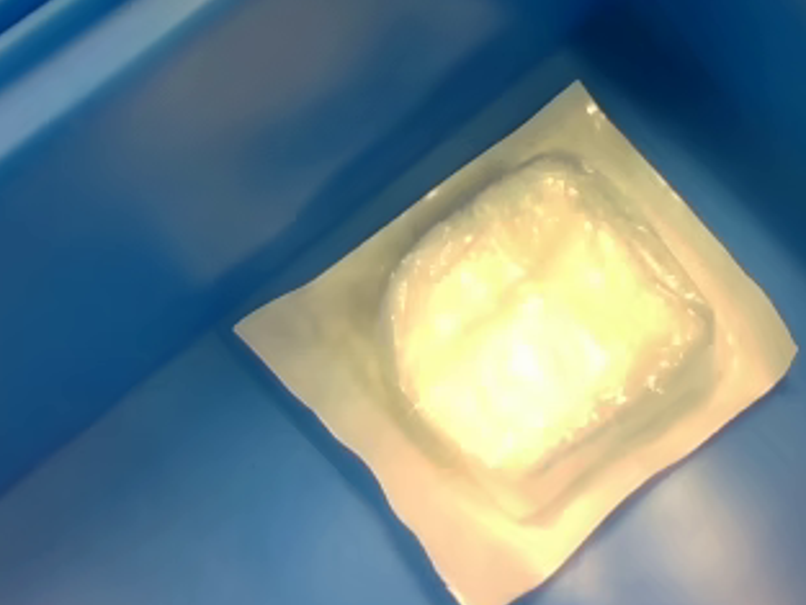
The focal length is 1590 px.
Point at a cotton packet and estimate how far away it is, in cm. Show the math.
Location: (539, 341)
Opposite edges: (371, 468), (688, 209)
Apparent size = sqrt((688 - 371)^2 + (468 - 209)^2) = 409 px
Real size: about 8.1 cm
Depth = focal length * real size / apparent size = 1590 * 8.1 / 409 = 31.5 cm
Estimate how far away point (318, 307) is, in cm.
31.1
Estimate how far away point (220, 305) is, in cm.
30.5
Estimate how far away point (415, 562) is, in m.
0.293
